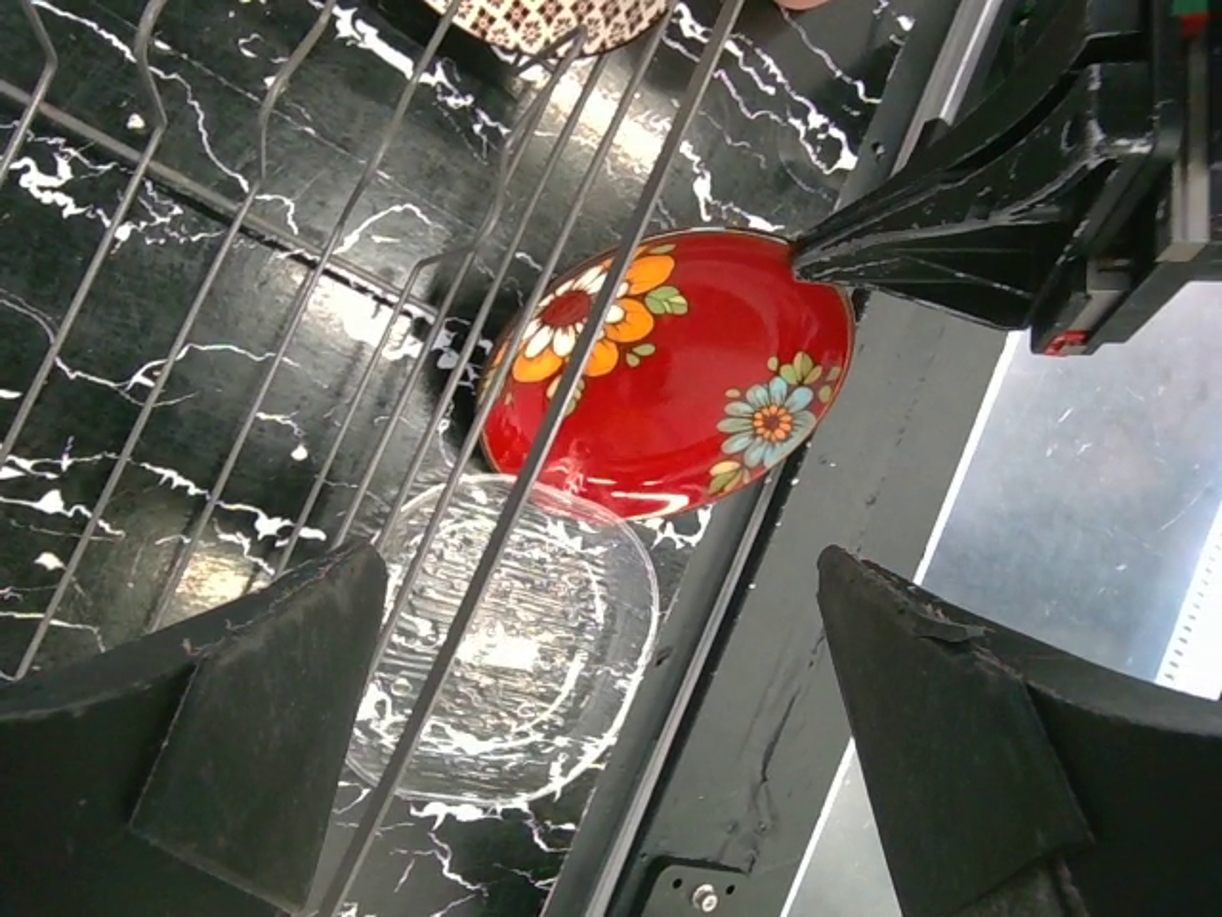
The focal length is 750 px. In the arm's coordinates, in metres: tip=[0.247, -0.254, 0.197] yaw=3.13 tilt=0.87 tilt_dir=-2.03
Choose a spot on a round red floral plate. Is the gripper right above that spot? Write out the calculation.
Round red floral plate: at (718, 362)
Spot straight below the gripper: (411, 468)
Offset right in the picture: about 0.107 m
Offset up in the picture: about 0.044 m
Picture right, in the arm's axes = (cos(yaw), sin(yaw)) = (cos(3.13), sin(3.13)) = (-1.000, 0.012)
Picture up, in the arm's axes = (-sin(yaw), cos(yaw)) = (-0.012, -1.000)
Move = offset right * picture right + offset up * picture up = 0.107 * (-1.000, 0.012) + 0.044 * (-0.012, -1.000) = (-0.108, -0.043) m
Goal = tip + move = (0.247, -0.254) + (-0.108, -0.043) = (0.139, -0.297) m
Distance to move = sqrt((-0.108)^2 + (-0.043)^2) = 0.116 m
Lined up (within 0.02 m)? 0.116 >= 0.02, so no
